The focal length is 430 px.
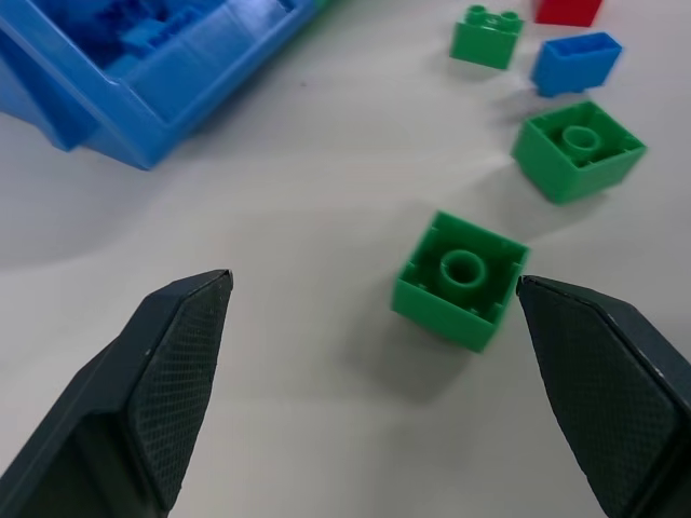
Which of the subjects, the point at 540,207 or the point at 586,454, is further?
the point at 540,207

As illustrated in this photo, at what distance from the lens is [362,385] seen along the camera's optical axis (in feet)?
0.439

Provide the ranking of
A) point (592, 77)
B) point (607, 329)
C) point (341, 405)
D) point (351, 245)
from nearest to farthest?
point (607, 329), point (341, 405), point (351, 245), point (592, 77)

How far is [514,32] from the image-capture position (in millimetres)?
215

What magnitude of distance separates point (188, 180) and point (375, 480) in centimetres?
14.8

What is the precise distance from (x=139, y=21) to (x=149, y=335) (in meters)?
0.233

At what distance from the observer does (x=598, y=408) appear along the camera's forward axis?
2.74 inches

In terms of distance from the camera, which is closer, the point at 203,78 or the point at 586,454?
the point at 586,454

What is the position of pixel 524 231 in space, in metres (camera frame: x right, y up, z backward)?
(0.071, 0.011, -0.167)

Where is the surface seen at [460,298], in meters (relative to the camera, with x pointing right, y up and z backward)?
(0.038, -0.012, -0.138)

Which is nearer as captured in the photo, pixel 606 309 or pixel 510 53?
pixel 606 309

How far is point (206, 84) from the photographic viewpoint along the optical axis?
0.583 ft

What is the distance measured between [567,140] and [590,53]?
0.192 ft

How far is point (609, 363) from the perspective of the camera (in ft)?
0.223

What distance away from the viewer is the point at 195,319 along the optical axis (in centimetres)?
7.9

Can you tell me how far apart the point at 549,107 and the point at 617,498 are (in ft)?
0.627

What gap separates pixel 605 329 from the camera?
0.071 meters

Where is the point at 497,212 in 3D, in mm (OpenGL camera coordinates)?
(62, 20, -173)

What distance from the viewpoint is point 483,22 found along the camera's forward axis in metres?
0.223

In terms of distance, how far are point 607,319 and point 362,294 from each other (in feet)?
0.291

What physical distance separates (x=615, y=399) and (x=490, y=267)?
0.082 meters

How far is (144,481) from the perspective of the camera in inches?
2.47

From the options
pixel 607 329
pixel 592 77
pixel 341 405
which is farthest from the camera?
pixel 592 77
